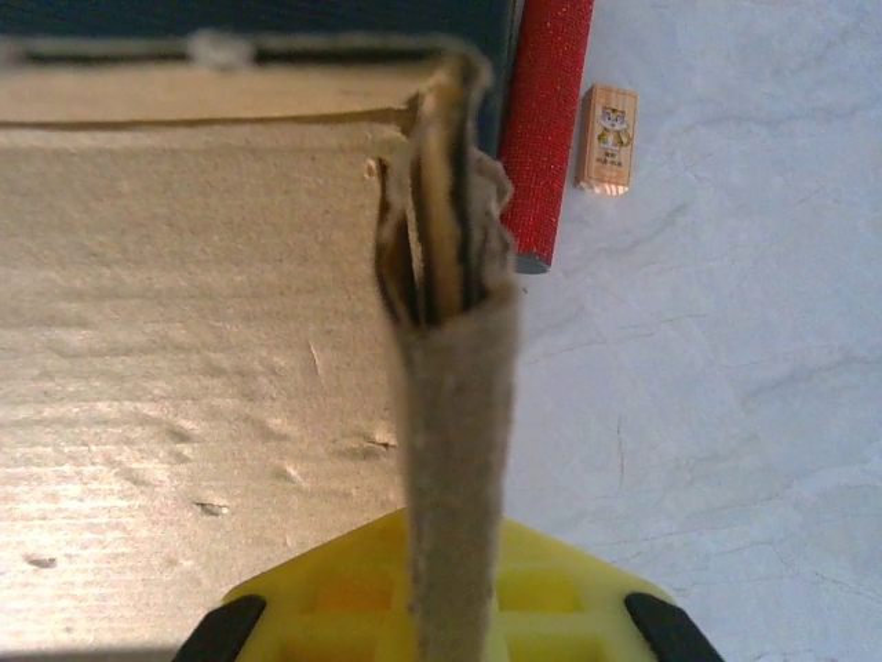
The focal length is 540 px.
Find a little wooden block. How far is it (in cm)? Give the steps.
Location: (609, 138)
Opposite edges: (600, 193), (610, 87)
Span in pixels = √((610 - 600)² + (193 - 87)²) = 106 px
Actual span ≈ 6.3 cm
Distance = focal length × actual span / span in pixels = 540 × 6.3 / 106 = 32.1 cm
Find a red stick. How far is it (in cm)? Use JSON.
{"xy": [547, 124], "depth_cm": 28.5}
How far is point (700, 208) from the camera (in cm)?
33.8
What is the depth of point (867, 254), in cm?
35.5
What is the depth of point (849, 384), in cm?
34.6
